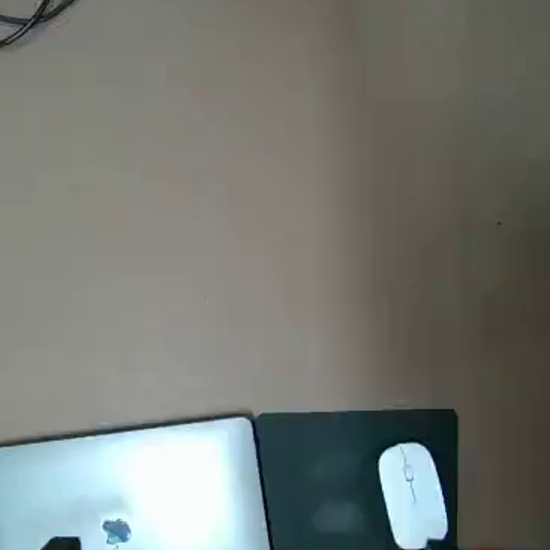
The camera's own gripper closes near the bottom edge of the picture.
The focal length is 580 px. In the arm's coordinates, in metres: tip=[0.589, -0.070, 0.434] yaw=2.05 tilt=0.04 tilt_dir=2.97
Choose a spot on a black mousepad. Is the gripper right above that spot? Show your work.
Black mousepad: at (318, 456)
Where the gripper would land: (278, 367)
Error right in the image ~ 0.041 m
Error up in the image ~ -0.092 m
Image right, in the arm's axes = (cos(yaw), sin(yaw)) = (cos(2.05), sin(2.05)) = (-0.461, 0.887)
Image up, in the arm's axes = (-sin(yaw), cos(yaw)) = (-0.887, -0.461)
Move = error right * image right + error up * image up = 0.041 * (-0.461, 0.887) + (-0.092) * (-0.887, -0.461) = (0.063, 0.079) m
Target = tip + move = (0.589, -0.070) + (0.063, 0.079) = (0.652, 0.009) m
Distance to move = sqrt(0.063**2 + 0.079**2) = 0.101 m
Lined up (within 0.02 m)? 0.101 >= 0.02, so no
